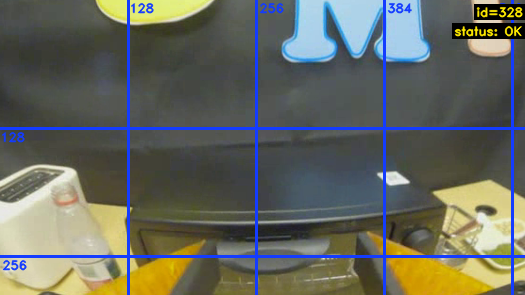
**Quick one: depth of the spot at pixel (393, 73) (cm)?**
61.2

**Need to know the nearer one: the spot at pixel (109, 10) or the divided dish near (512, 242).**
divided dish near (512, 242)

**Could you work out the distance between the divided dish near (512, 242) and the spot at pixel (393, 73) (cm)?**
47.5

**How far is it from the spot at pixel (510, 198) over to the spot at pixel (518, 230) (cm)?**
17.8

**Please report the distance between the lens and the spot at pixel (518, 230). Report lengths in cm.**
36.3

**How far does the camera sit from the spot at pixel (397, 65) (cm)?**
60.7

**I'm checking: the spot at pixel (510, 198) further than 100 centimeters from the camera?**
Nope

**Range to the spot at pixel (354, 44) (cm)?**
58.7

